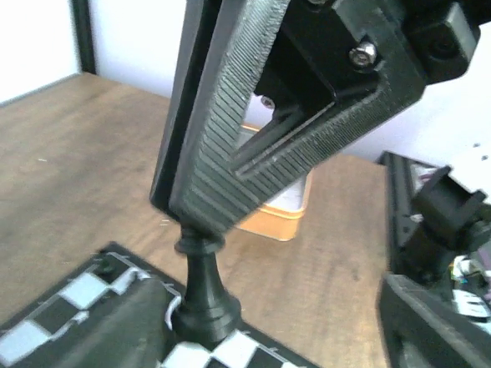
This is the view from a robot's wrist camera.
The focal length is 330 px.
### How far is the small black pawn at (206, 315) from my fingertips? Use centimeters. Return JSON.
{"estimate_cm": 2.0}

